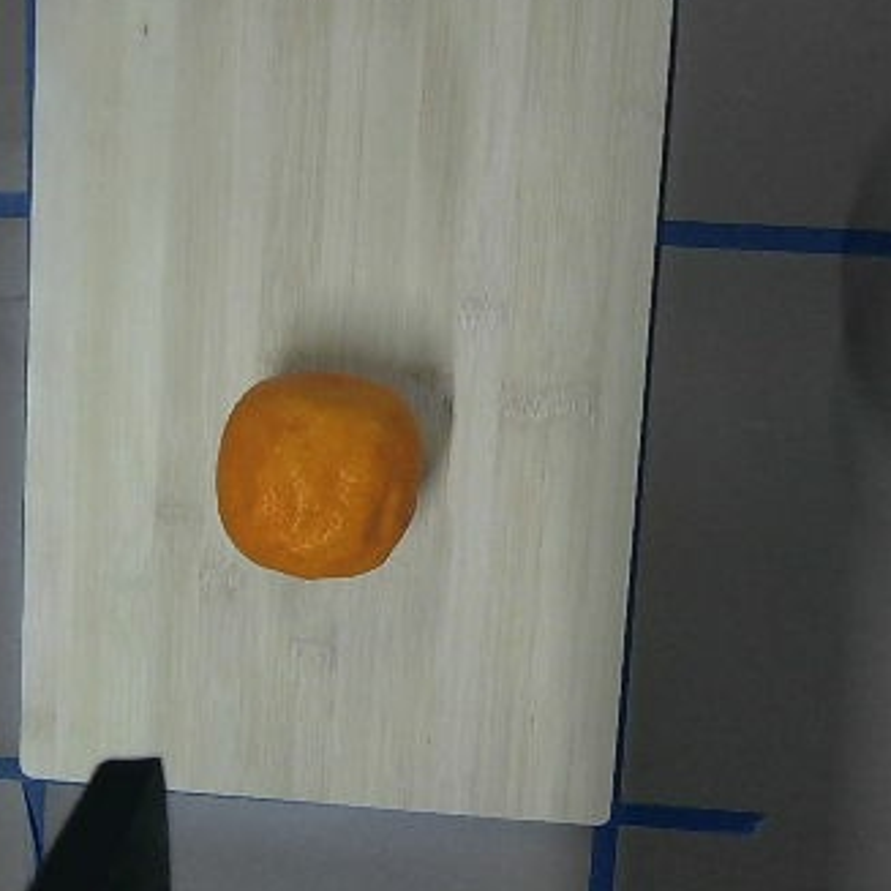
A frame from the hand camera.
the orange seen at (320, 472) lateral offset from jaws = left 2.2 inches
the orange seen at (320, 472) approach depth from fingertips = 10.8 inches
